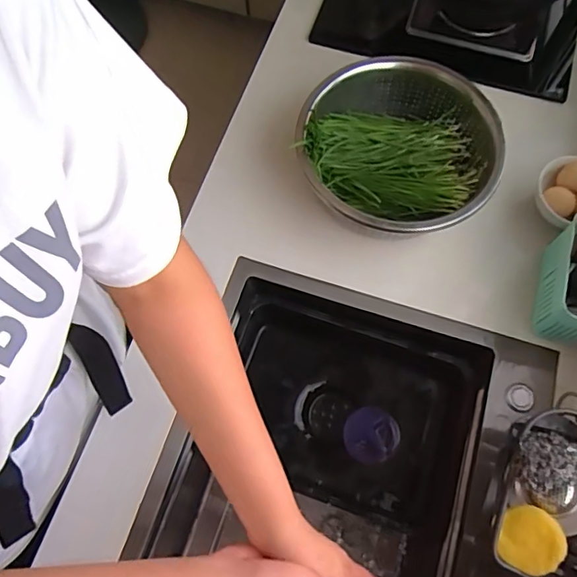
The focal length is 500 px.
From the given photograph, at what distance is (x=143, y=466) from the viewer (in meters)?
0.63

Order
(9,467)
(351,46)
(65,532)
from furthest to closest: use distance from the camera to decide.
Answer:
1. (351,46)
2. (65,532)
3. (9,467)

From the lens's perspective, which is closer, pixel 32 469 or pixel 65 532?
pixel 32 469

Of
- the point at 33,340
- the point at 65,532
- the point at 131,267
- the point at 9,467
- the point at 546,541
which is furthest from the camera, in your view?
the point at 65,532

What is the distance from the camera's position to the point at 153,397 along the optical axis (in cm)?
64.7

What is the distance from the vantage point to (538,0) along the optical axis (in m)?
0.71

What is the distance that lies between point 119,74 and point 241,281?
44.4 cm

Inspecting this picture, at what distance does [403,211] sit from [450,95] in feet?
0.61

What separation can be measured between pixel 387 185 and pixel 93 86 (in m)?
0.49

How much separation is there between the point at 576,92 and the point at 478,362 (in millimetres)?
639

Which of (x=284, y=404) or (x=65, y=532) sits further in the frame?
(x=284, y=404)

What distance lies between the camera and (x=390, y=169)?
2.355 ft

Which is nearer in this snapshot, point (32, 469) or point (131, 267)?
point (131, 267)

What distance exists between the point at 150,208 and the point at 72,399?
24.9 cm

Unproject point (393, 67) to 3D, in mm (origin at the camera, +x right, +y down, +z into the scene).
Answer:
(155, -324, 738)

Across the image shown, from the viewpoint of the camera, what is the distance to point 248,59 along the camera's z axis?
68.26 inches

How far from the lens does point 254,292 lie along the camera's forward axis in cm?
77.1

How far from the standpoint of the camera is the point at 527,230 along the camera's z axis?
0.76 meters

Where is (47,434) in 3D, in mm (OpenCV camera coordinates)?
(-224, 136, 467)

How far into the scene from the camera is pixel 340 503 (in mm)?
683

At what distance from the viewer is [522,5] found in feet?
2.41

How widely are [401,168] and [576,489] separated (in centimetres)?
44.8

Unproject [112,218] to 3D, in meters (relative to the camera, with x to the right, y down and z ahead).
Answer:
(-0.113, -0.045, 0.322)
